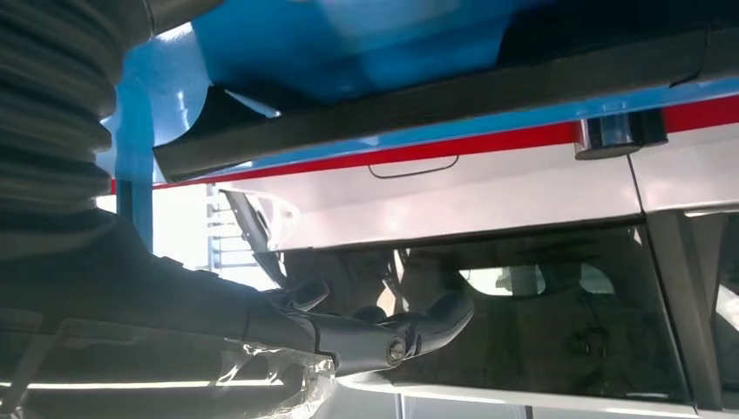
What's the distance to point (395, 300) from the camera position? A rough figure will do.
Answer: Relative to the camera, point (395, 300) sits at a depth of 95 cm.
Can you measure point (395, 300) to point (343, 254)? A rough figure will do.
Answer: The distance separating point (395, 300) and point (343, 254) is roughly 17 cm.
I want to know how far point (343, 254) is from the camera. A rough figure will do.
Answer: Relative to the camera, point (343, 254) sits at a depth of 96 cm.
